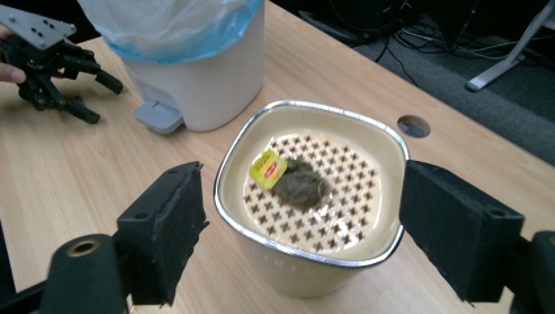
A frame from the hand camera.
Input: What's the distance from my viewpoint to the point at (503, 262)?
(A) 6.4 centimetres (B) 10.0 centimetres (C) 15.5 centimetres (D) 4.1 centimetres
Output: A
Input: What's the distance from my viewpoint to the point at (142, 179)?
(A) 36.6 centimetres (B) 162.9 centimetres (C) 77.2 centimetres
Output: A
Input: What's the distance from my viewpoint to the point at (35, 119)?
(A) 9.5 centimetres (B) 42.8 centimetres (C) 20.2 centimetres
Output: B
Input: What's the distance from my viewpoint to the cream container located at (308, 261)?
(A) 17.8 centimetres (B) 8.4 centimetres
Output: A
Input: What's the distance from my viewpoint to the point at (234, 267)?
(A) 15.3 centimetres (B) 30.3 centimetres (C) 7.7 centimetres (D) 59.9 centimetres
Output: B
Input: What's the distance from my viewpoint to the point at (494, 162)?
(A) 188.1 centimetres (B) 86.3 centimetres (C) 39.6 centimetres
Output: C
